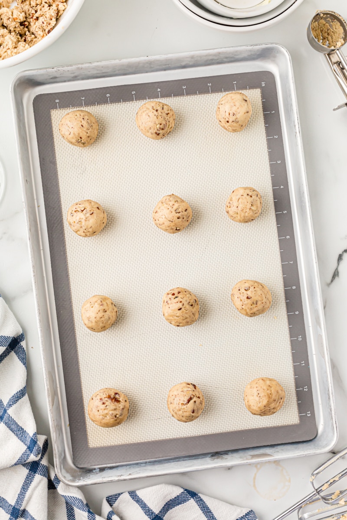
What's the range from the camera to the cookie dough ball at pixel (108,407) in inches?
23.2 in
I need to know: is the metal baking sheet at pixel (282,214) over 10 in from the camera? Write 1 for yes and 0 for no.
1
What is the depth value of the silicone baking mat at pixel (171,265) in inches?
24.5 in
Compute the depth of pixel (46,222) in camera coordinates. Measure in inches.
24.3 in
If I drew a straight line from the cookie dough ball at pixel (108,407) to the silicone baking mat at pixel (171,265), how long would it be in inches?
6.0 in
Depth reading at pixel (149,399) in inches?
24.4 in
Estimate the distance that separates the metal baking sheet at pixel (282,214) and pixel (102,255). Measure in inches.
7.3 in
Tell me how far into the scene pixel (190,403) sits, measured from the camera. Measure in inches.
23.2 in
